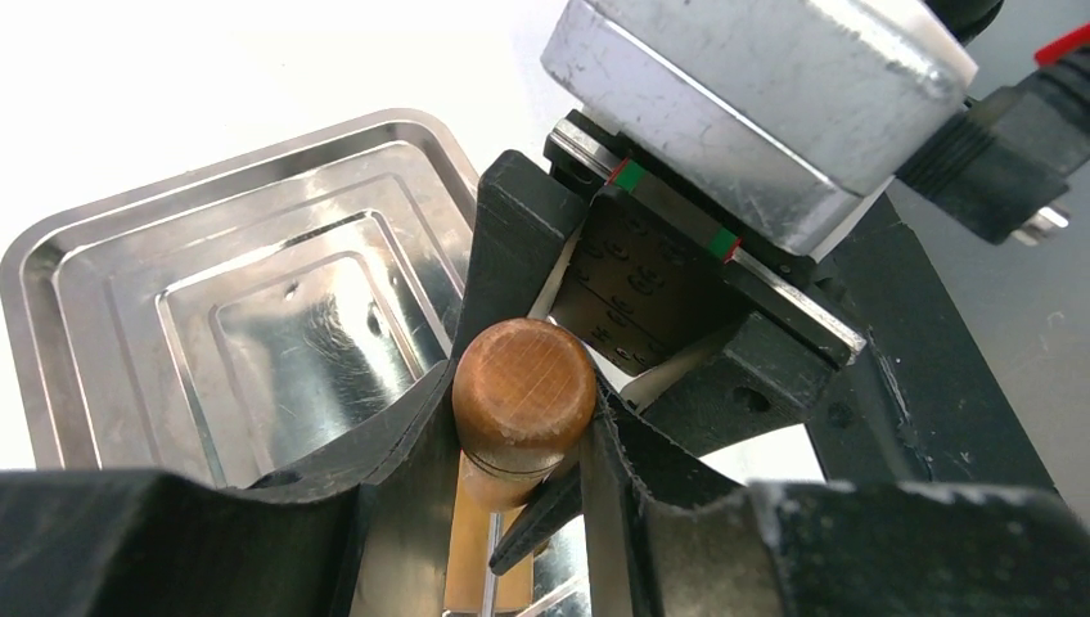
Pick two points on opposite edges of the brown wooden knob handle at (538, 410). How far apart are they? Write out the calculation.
True size ≈ 2.6 cm
Opposite edges: (456, 421), (594, 404)
Apparent size = sqrt((594 - 456)^2 + (421 - 404)^2) = 139 px
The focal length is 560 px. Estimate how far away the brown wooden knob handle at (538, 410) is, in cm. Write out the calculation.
Depth = focal length * true size / apparent size = 560 * 2.6 / 139 = 10.5 cm
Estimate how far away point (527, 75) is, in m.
0.411
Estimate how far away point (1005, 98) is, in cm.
6.1
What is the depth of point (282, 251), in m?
0.328
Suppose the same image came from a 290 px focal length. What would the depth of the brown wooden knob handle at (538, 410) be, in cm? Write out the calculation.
Depth = focal length * true size / apparent size = 290 * 2.6 / 139 = 5.4 cm
